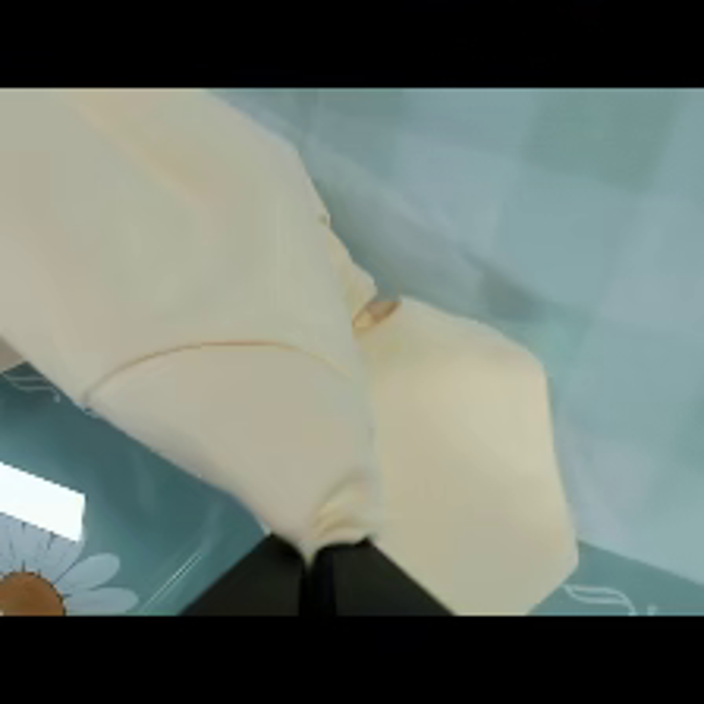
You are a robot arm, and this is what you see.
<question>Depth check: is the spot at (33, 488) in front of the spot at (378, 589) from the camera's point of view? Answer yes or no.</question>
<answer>No</answer>
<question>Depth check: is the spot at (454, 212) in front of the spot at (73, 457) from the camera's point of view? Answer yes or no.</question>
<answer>Yes</answer>
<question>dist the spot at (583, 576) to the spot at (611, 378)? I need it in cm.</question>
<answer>8.1</answer>
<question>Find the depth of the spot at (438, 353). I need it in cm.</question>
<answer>25.2</answer>
